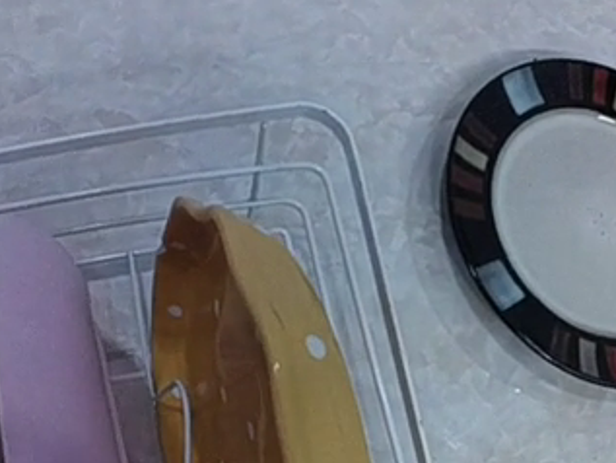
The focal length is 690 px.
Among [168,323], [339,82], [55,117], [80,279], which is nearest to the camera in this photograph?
[80,279]

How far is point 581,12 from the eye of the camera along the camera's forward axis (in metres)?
0.486

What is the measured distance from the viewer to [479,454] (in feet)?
1.147

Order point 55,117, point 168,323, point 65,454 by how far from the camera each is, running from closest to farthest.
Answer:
point 65,454 → point 168,323 → point 55,117

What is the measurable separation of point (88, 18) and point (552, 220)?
0.319m

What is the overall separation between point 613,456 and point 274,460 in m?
0.283

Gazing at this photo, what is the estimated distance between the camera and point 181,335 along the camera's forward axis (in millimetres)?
305

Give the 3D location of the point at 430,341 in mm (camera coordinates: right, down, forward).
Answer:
(67, 60, 370)

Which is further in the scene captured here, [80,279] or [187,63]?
[187,63]

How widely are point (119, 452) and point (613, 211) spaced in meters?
0.351

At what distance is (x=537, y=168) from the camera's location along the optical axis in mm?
411

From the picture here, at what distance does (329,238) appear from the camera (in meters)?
0.384

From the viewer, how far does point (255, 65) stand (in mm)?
419

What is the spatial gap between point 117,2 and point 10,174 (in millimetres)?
133

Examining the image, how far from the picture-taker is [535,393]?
36.7 cm

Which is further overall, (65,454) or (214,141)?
(214,141)

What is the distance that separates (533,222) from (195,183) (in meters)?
0.199

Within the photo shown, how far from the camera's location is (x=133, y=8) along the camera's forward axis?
0.423 metres

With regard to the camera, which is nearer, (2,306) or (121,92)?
(2,306)

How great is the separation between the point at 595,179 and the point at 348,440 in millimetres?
321

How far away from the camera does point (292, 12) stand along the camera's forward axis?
1.441ft

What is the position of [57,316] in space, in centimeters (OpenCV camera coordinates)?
(-6.4, 2.0, 16.7)

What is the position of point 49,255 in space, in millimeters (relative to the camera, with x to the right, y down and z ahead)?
(-74, 6, 187)
